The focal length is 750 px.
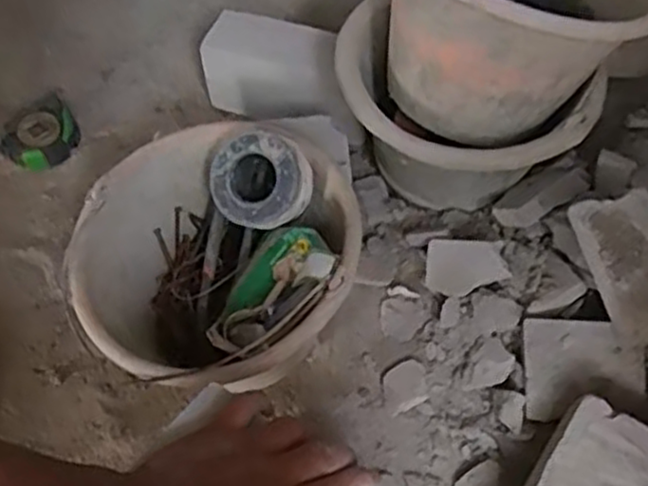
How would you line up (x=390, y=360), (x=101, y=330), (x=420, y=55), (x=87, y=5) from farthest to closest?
(x=87, y=5) > (x=390, y=360) > (x=420, y=55) > (x=101, y=330)

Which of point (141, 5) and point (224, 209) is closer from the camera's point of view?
point (224, 209)

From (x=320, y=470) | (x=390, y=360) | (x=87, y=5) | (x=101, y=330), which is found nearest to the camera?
(x=320, y=470)

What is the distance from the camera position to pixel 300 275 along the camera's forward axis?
61.5 cm

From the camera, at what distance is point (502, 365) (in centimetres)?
69.3

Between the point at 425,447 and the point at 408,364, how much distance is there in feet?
0.262

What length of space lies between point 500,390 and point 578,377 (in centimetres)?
7.0

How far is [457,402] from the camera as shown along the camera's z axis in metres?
0.710

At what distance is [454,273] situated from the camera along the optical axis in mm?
745

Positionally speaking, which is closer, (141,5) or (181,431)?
(181,431)

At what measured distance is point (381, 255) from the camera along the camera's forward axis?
2.573ft

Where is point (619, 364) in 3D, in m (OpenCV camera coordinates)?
(0.260, 0.107, 0.665)

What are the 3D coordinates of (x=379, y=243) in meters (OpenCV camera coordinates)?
(0.059, 0.001, 0.794)

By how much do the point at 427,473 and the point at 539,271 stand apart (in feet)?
0.723

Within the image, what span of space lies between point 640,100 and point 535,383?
0.399 meters

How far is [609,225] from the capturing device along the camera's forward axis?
674 millimetres

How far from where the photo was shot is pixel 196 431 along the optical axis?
0.487m

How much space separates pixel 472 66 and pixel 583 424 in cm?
30.6

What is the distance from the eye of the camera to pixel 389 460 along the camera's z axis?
0.688 meters

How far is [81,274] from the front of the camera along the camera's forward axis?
0.649 meters

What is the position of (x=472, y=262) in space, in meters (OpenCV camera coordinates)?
(0.146, 0.019, 0.743)

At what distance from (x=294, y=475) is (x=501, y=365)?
29.3 centimetres

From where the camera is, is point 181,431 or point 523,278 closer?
point 181,431
